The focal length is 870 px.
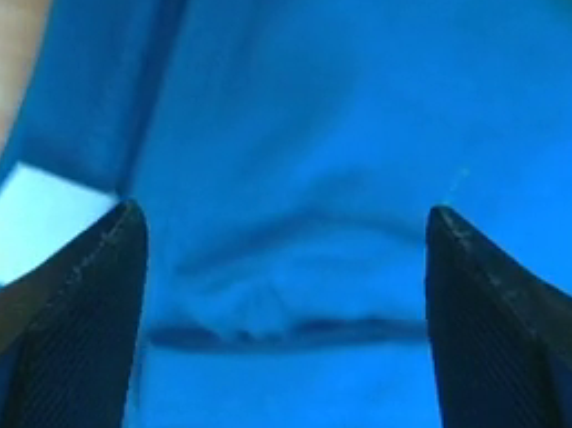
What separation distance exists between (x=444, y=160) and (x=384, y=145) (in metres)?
0.015

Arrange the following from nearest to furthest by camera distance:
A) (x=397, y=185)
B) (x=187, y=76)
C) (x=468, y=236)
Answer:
(x=468, y=236), (x=187, y=76), (x=397, y=185)

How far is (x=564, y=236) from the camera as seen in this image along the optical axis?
0.678 feet

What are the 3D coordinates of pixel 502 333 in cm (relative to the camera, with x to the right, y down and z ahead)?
(2.4, 1.3, 9.8)

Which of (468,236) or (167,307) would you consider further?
(167,307)

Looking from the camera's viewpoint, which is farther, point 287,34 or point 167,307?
point 167,307

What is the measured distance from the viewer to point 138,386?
19.8 cm

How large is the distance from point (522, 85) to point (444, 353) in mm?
78

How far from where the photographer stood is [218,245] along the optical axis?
0.188 m

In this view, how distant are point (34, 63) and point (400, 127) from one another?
77mm

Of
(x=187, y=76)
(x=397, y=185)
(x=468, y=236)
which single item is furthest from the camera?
(x=397, y=185)

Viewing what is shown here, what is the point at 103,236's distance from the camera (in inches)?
5.01

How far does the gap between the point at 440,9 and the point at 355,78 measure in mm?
22

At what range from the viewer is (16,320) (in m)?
0.095

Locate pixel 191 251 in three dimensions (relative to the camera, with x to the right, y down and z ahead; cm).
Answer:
(-2.0, 0.8, 18.8)

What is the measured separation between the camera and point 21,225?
174mm

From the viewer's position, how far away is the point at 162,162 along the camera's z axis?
0.177 meters

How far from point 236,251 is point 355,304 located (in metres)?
0.031

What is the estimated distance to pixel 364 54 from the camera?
0.177 metres

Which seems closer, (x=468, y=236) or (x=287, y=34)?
(x=468, y=236)

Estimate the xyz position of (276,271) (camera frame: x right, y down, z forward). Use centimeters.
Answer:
(-0.2, 1.2, 19.2)

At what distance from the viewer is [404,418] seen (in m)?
0.215
